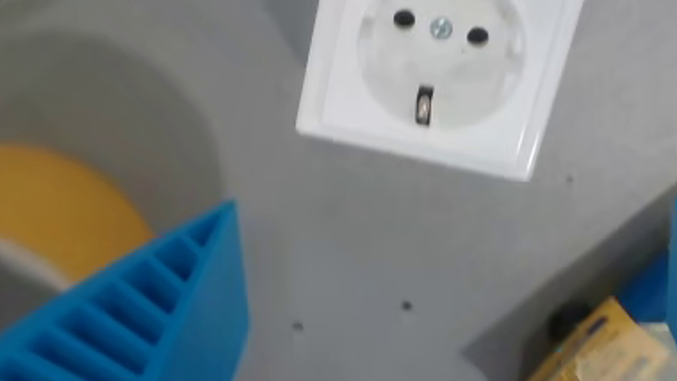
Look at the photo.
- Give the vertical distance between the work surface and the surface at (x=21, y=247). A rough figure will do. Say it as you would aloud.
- fifty-one millimetres
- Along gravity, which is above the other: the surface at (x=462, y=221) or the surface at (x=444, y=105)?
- the surface at (x=444, y=105)
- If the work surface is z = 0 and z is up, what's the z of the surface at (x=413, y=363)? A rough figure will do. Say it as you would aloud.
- zero millimetres
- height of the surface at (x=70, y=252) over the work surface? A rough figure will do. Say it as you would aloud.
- forty-two millimetres
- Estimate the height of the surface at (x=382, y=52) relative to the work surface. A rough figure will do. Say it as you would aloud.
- thirty-nine millimetres
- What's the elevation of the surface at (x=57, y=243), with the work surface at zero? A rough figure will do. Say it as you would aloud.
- forty-two millimetres
